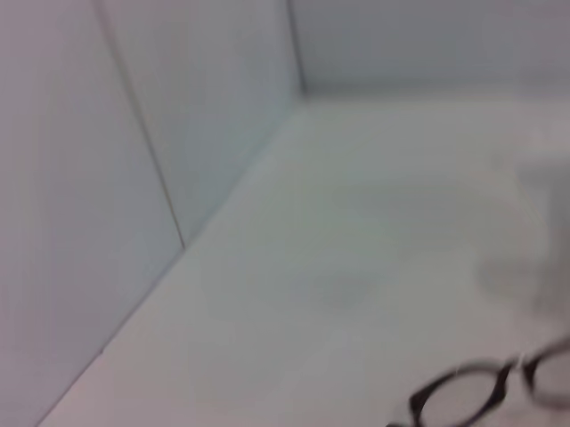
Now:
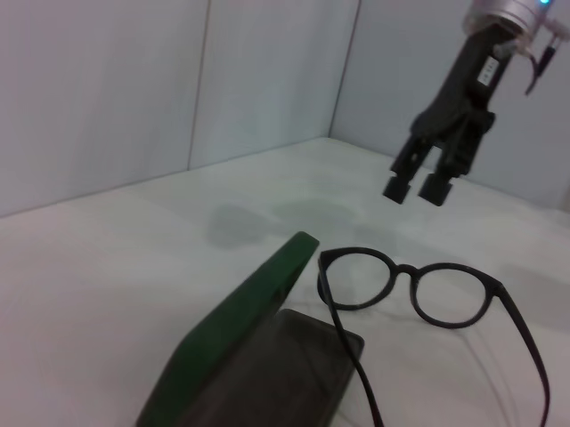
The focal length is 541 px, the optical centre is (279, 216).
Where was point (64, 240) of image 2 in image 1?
out of view
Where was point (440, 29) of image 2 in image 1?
out of view
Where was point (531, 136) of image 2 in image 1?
[542, 34]
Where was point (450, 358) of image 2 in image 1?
out of view
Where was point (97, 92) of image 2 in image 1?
[49, 261]
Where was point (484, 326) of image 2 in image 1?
out of view
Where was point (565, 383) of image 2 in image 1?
out of view
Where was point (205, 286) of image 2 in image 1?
out of view
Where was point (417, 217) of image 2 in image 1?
[457, 198]
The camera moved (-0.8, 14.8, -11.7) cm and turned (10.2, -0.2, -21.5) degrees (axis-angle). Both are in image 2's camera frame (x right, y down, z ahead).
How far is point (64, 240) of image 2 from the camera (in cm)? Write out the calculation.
In image 1: out of view, so can't triangulate
Estimated depth ≈ 45.2 cm
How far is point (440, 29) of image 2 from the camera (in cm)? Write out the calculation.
In image 1: out of view, so can't triangulate
Estimated depth ≈ 83.5 cm
